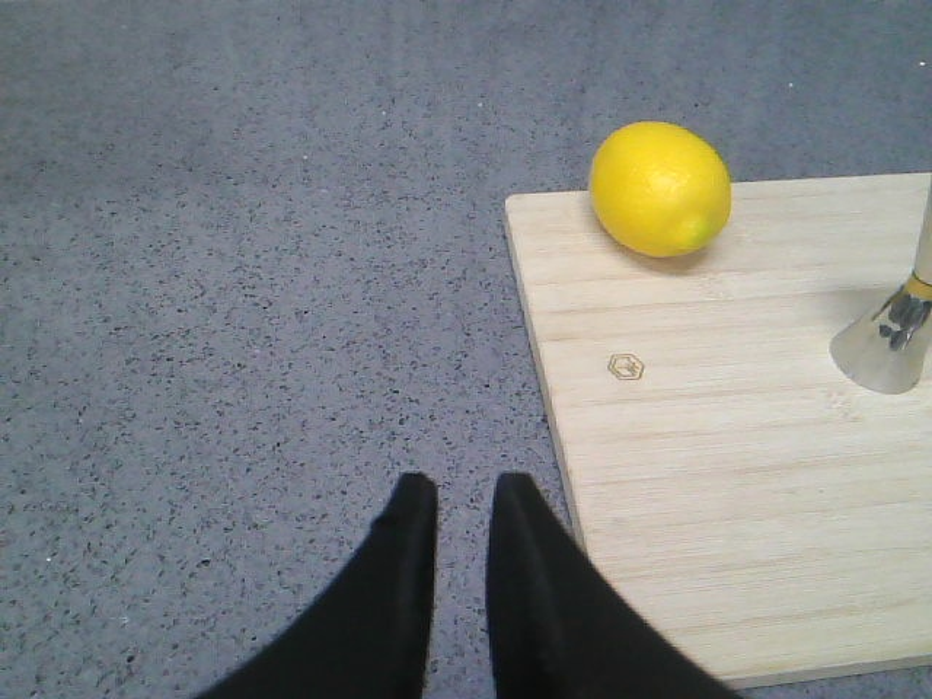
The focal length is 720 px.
| required jaw opening for the lemon | 7.0 cm |
